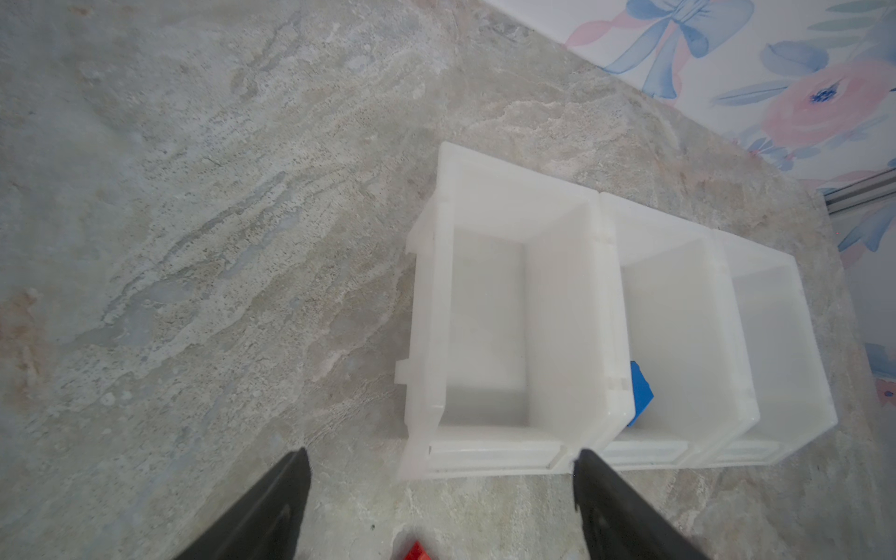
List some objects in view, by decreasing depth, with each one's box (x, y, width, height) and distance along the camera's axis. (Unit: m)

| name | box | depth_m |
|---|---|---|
| white plastic bin | [708, 231, 129, 235] | 0.281 |
| white plastic bin | [593, 193, 166, 276] | 0.263 |
| white plastic bin | [396, 143, 238, 335] | 0.258 |
| blue object | [628, 361, 26, 66] | 0.254 |

